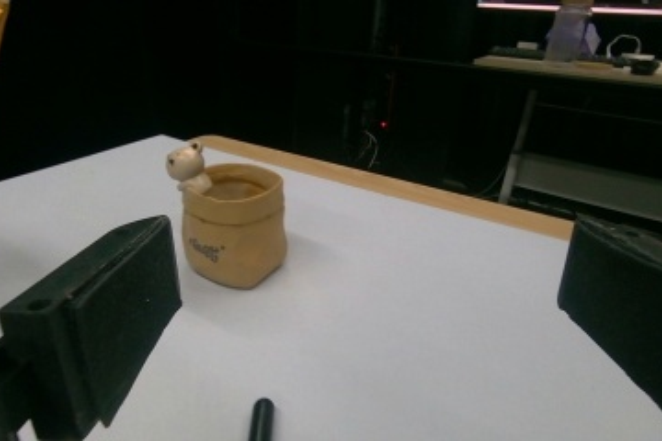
What width must the gripper clear to close on the tan pot at x=234, y=243 (inches)?
=> 2.9 inches
